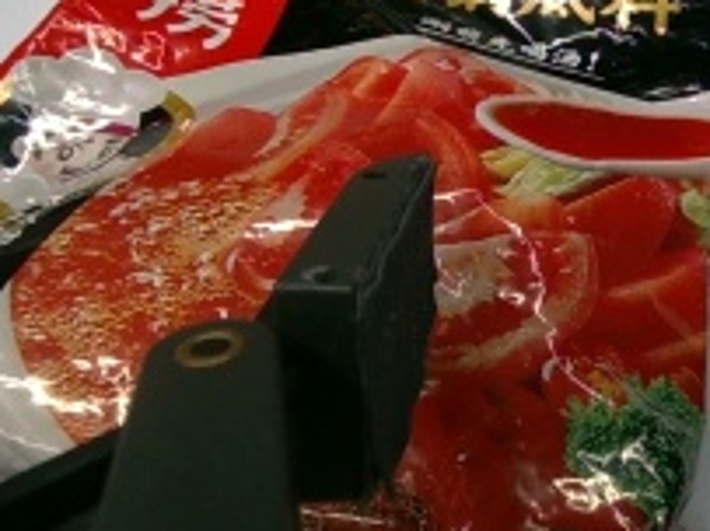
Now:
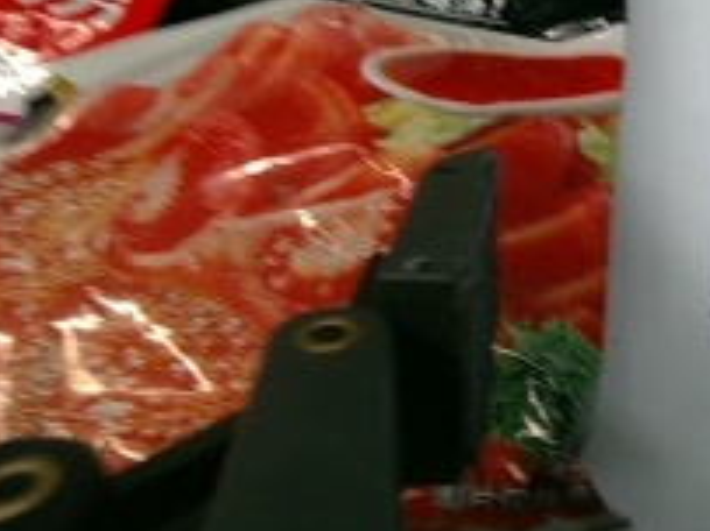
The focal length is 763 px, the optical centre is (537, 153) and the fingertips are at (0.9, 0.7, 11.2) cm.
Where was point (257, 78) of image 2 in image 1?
[373, 114]
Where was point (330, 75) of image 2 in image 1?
[446, 117]
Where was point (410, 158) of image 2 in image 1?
[527, 207]
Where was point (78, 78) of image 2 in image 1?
[192, 97]
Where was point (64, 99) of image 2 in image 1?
[179, 116]
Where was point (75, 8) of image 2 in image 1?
[188, 28]
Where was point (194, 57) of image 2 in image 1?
[307, 87]
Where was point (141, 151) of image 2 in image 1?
[264, 176]
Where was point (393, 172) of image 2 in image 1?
[507, 220]
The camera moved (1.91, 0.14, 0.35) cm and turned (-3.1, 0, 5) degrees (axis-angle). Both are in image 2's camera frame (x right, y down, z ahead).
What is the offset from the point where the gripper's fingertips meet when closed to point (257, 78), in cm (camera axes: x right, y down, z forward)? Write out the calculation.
Match in image 1: (373, 114)
Lens distortion: small
With the camera's turn undone = (373, 114) rotated by (3.1, 0, -5) degrees = (368, 87)
Disparity in x = 368 − 257 = 111 px
Pixels from centre = 368 − 537 = -169 px
Depth = (focal length × move right − pixels from centre × move ahead) / disparity = (763 × 1.91 − (-169) × 0.35) / 111 = (1457.33 − (-59.15)) / 111 = 1516.48 / 111 = 13.7 cm
Right of the camera = (x − centre x) × depth / focal length = (257 − 537) × 13.7 / 763 = -5.0 cm
Down from the camera = (y − centre y) × depth / focal length = (78 − 153) × 13.7 / 763 = -1.3 cm
Offset = (right, down, depth) − fingertips = (-5.0, -1.3, 13.7) − (0.9, 0.7, 11.2) = (-5.9, -2.0, 2.5) cm
Is that point where the fingertips would close? no
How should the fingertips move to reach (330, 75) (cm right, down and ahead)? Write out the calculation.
Match in image 1: (446, 117)
Lens distortion: small
With the camera's turn undone = (446, 117) rotated by (3.1, 0, -5) degrees = (441, 84)
Disparity in x = 441 − 330 = 111 px
Pixels from centre = 441 − 537 = -96 px
Depth = (focal length × move right − pixels from centre × move ahead) / disparity = (763 × 1.91 − (-96) × 0.35) / 111 = (1457.33 − (-33.6)) / 111 = 1490.93 / 111 = 13.4 cm
Right of the camera = (x − centre x) × depth / focal length = (330 − 537) × 13.4 / 763 = -3.6 cm
Down from the camera = (y − centre y) × depth / focal length = (75 − 153) × 13.4 / 763 = -1.4 cm
Offset = (right, down, depth) − fingertips = (-3.6, -1.4, 13.4) − (0.9, 0.7, 11.2) = (-4.5, -2.1, 2.2) cm
Is that point where the fingertips would close? no
